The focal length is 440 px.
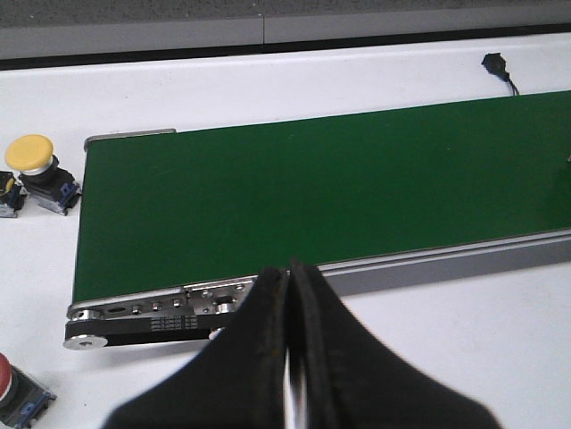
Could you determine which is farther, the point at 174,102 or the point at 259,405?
the point at 174,102

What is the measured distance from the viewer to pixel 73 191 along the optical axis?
420 mm

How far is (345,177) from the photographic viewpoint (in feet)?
1.233

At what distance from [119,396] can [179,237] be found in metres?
0.130

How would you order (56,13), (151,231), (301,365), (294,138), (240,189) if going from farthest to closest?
(56,13), (294,138), (240,189), (151,231), (301,365)

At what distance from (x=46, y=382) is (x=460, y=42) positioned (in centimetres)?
60.2

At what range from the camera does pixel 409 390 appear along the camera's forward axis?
0.213ft

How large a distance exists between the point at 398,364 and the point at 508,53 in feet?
2.038

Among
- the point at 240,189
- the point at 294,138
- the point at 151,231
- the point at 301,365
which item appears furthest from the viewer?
the point at 294,138

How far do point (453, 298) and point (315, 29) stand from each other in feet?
1.190

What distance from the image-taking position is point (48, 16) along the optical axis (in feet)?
1.592

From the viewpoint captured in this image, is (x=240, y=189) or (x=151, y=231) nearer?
(x=151, y=231)

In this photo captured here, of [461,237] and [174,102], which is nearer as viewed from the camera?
[461,237]

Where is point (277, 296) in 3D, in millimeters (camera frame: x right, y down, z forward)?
(-2, 23, 99)

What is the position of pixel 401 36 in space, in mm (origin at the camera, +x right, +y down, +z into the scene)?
(155, -212, 590)

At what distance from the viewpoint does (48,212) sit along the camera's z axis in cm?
42.4

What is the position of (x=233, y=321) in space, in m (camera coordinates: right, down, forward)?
(-0.011, 0.025, 0.087)

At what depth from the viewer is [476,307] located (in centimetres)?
38.8

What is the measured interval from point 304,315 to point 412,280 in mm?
325

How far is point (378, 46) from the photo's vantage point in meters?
0.582

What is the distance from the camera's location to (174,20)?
0.514m

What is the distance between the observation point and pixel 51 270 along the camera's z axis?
391 mm

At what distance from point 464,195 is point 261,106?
0.252 meters
